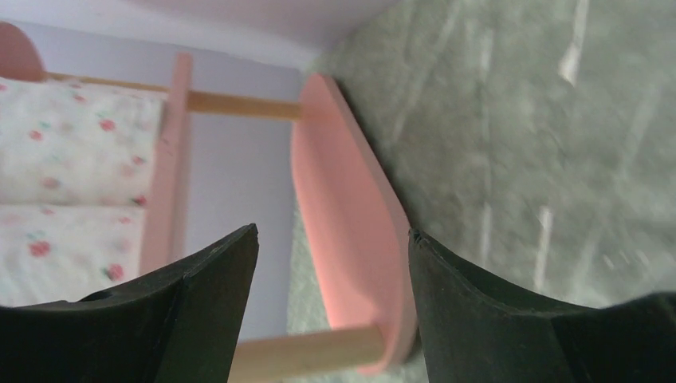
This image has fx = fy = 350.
the wooden post @ 296,355 lateral side: left
